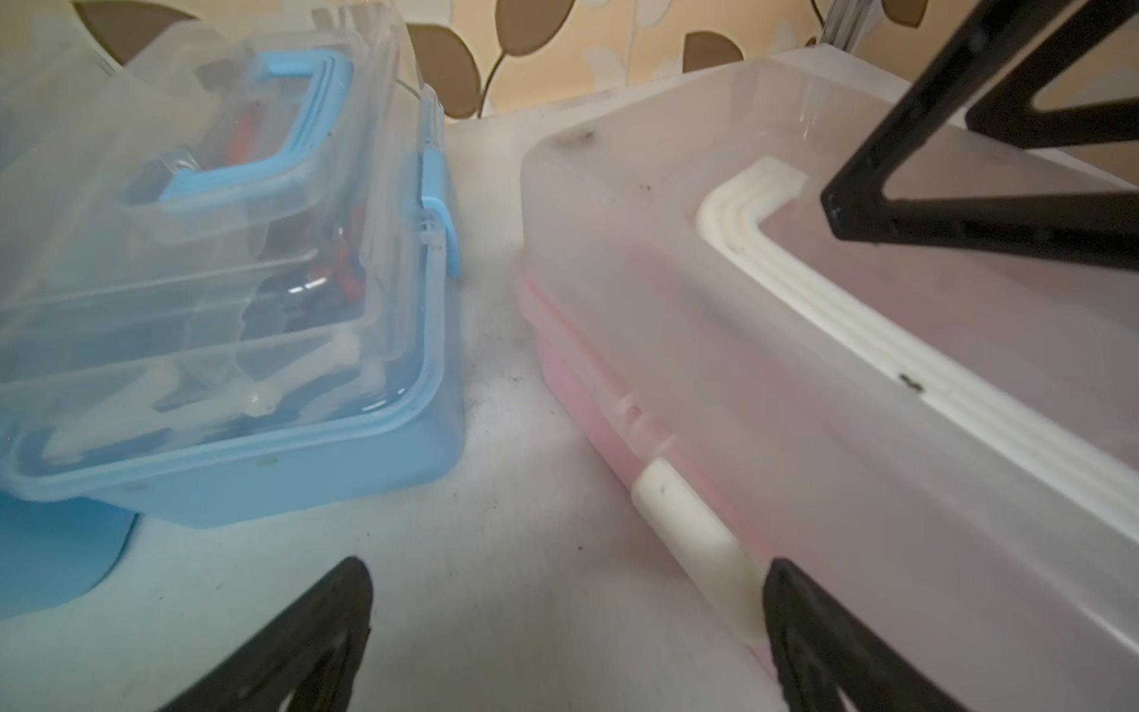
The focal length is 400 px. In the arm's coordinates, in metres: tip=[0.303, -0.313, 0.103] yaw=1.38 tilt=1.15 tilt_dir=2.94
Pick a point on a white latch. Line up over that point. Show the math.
White latch: pixel (684, 524)
Where the gripper would land: (562, 628)
Error right in the picture ≈ 0.035 m
Error up in the picture ≈ 0.016 m
Picture right, in the arm's axes = (cos(yaw), sin(yaw)) = (cos(1.38), sin(1.38)) = (0.190, 0.982)
Picture up, in the arm's axes = (-sin(yaw), cos(yaw)) = (-0.982, 0.190)
Move = error right · picture right + error up · picture up = 0.035 · (0.190, 0.982) + 0.016 · (-0.982, 0.190) = (-0.009, 0.037) m
Target = tip + move = (0.303, -0.313) + (-0.009, 0.037) = (0.294, -0.276) m
Distance to move = √((-0.009)² + 0.037²) = 0.038 m
Lined up already (within 0.02 m)? 0.038 ≥ 0.02, so no
